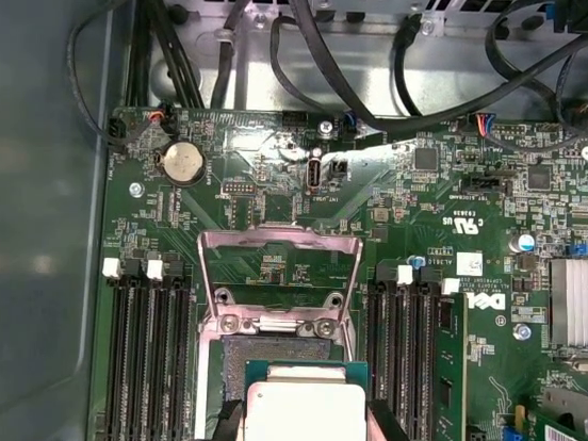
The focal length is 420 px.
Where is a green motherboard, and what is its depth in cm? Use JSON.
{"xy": [444, 203], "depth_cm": 21.3}
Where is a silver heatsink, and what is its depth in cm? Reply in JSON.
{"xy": [586, 286], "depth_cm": 19.9}
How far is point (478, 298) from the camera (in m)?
0.210
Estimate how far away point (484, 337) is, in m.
0.208
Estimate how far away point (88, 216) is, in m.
0.204
